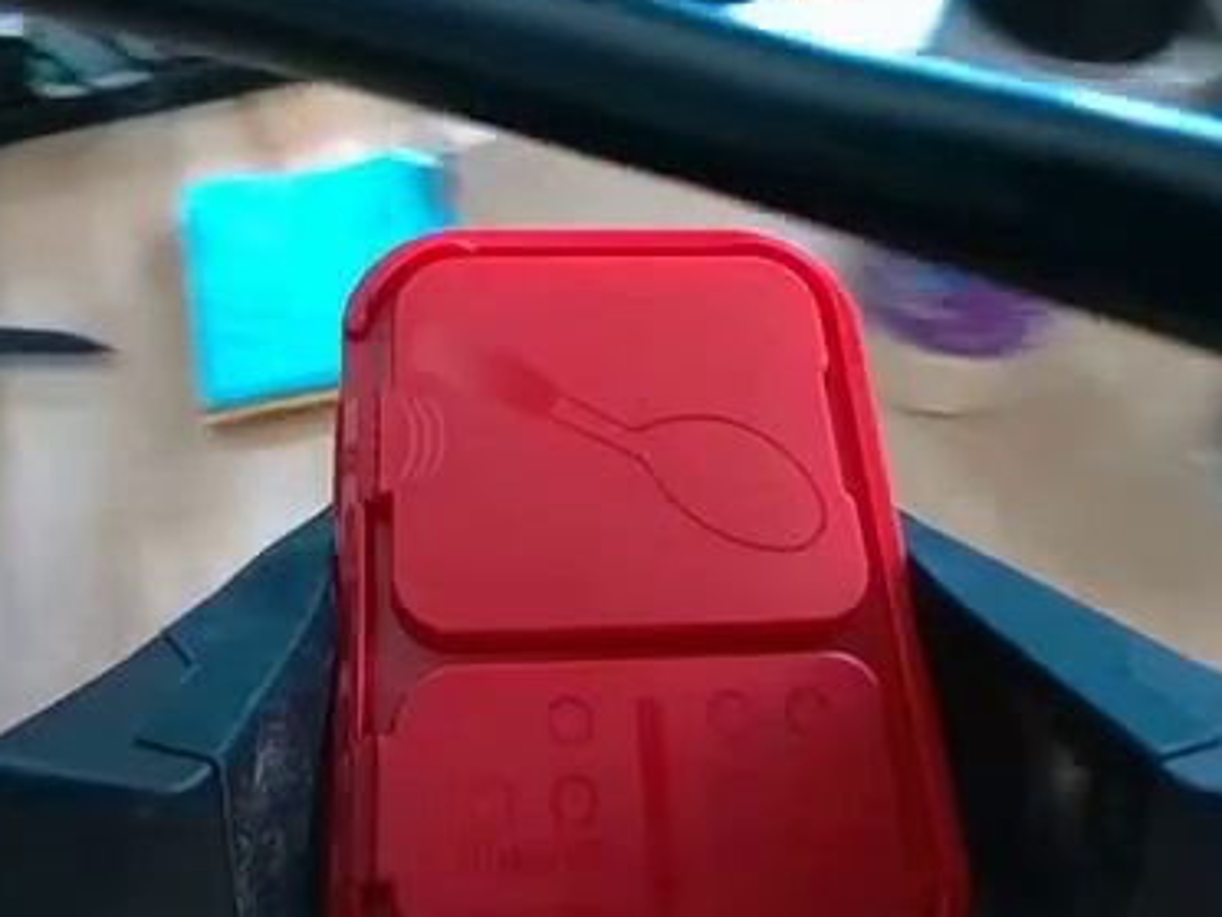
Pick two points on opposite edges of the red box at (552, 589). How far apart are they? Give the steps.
Physical span: about 4.6 cm
Endpoints: (339, 589), (908, 589)
Span in pixels = 908 - 339 = 569 px
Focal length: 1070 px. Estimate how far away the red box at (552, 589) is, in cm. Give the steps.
Distance = focal length * physical span / span in pixels = 1070 * 4.6 / 569 = 8.7 cm
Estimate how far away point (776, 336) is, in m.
0.096
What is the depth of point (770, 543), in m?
0.086
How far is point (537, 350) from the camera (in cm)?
9.5
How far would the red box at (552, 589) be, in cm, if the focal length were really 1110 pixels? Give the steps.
Distance = focal length * physical span / span in pixels = 1110 * 4.6 / 569 = 9.0 cm
